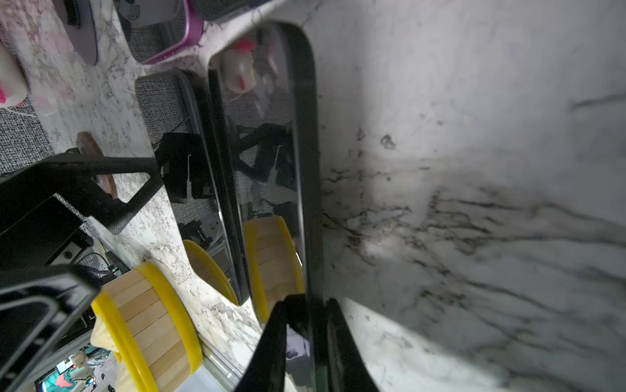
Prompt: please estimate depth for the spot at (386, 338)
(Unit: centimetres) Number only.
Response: 9.7

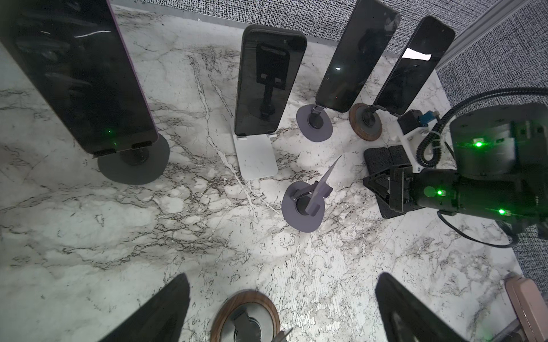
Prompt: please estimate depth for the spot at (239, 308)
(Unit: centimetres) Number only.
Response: 25.9

